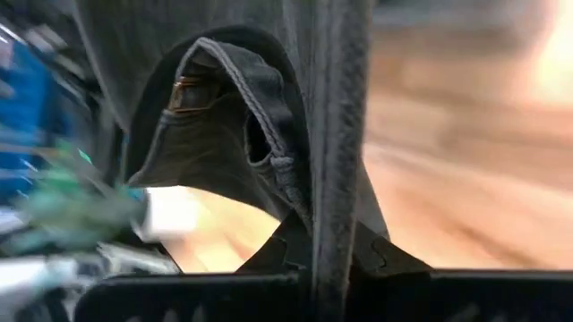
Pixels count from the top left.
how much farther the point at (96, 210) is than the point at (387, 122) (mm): 153
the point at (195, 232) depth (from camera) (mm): 527
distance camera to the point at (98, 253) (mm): 554
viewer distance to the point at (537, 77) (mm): 198
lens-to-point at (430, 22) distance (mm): 257
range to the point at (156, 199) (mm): 498
